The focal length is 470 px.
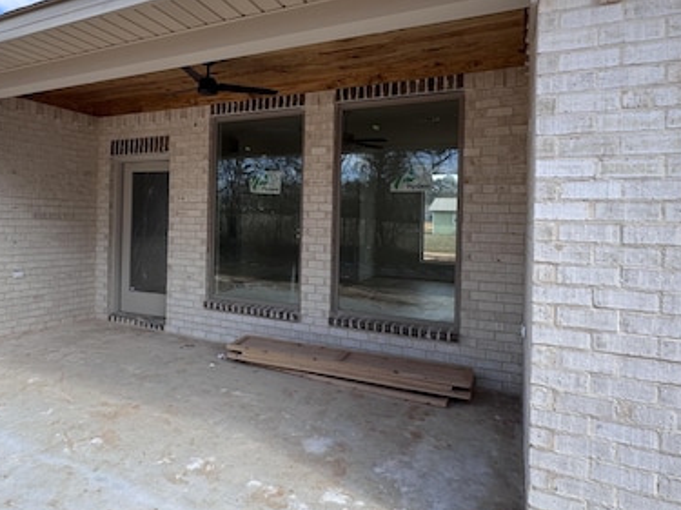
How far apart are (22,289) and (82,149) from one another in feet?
6.35

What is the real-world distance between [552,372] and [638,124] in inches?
38.9

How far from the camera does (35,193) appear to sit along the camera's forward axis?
200 inches

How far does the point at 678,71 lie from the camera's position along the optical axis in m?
1.85

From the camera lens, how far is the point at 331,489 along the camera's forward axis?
2.66 metres

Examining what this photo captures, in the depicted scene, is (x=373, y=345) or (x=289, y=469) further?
(x=373, y=345)

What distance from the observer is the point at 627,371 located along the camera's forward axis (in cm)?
196

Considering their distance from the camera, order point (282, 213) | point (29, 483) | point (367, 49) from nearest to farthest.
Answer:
1. point (29, 483)
2. point (367, 49)
3. point (282, 213)

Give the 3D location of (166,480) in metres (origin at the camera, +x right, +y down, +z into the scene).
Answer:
(-0.97, 1.22, 2.55)

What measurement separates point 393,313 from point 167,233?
9.59 feet

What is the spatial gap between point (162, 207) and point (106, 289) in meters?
1.38

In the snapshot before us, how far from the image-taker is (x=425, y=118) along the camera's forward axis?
4.61m

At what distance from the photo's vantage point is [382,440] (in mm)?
3296

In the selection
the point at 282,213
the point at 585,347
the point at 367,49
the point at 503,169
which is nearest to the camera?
the point at 585,347

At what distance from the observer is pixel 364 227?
193 inches

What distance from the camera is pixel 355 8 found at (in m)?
2.50

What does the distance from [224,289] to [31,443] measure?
283 cm

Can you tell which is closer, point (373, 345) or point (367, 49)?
point (367, 49)

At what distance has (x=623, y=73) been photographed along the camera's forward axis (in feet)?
6.23

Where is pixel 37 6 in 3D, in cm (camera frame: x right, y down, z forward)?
(-190, -157, 257)

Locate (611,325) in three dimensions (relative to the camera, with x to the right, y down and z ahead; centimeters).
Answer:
(98, 25, 197)

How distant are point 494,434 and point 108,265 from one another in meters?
4.93
